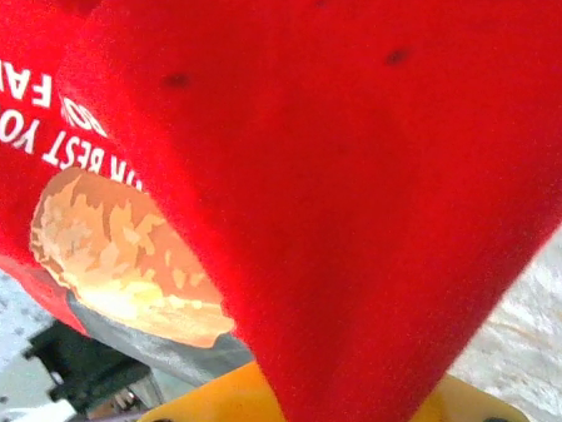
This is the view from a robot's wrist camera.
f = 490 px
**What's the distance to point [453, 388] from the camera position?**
7.1 cm

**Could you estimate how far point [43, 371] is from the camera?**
45.8 cm

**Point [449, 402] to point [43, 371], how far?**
46.8 cm

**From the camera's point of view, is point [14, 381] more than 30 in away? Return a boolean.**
false

